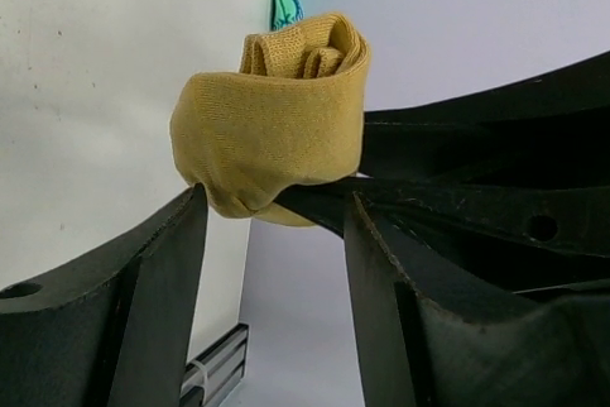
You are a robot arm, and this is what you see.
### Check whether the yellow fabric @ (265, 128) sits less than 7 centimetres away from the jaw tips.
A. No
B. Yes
B

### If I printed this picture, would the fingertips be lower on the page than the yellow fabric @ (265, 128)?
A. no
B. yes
B

